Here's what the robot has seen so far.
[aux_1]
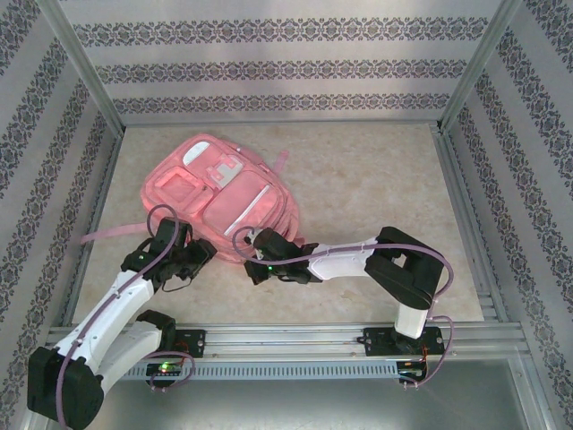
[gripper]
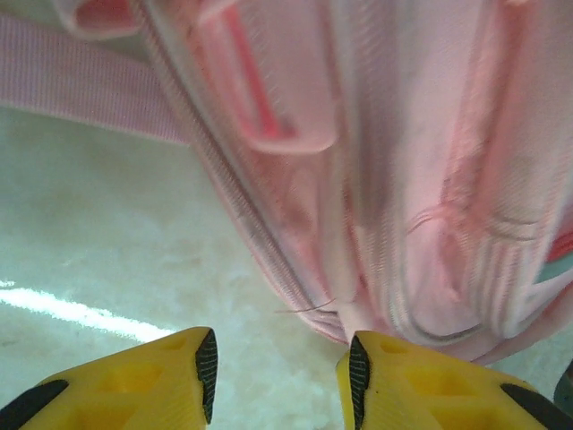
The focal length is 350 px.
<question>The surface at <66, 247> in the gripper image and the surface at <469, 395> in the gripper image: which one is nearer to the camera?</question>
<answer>The surface at <469, 395> in the gripper image.</answer>
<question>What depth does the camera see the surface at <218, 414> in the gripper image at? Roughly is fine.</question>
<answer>0.19 m.</answer>
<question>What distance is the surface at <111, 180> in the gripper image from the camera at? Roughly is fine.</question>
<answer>0.13 m.</answer>
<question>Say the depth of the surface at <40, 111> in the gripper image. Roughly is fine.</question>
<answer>0.11 m.</answer>
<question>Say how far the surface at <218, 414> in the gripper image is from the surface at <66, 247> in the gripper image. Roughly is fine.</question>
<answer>0.12 m.</answer>
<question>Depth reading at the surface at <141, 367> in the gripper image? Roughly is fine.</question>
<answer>0.07 m.</answer>
